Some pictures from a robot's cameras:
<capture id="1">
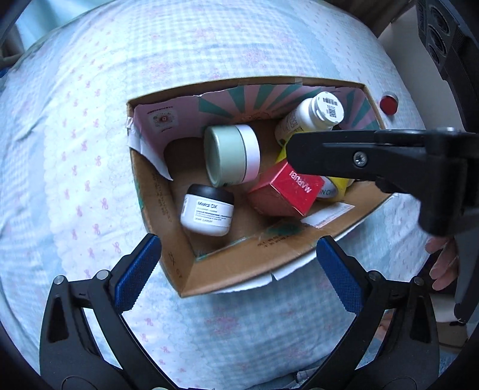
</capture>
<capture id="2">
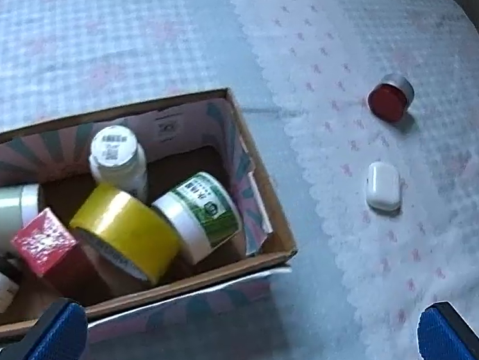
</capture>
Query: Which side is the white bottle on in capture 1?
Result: right
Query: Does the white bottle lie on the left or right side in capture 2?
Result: left
